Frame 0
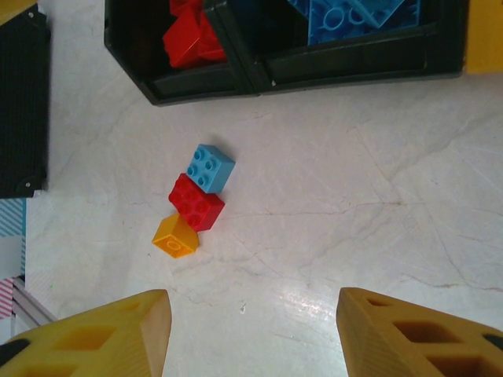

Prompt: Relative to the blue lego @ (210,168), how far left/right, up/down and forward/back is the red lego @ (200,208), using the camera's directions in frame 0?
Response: left by 1.1 centimetres, down by 3.4 centimetres, forward by 1.3 centimetres

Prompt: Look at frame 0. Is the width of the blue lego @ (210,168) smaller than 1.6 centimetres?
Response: no

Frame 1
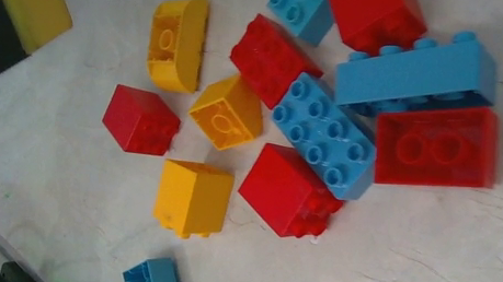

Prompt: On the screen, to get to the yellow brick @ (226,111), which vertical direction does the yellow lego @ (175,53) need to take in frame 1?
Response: down

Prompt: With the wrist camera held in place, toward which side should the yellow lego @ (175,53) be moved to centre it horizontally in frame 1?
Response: right

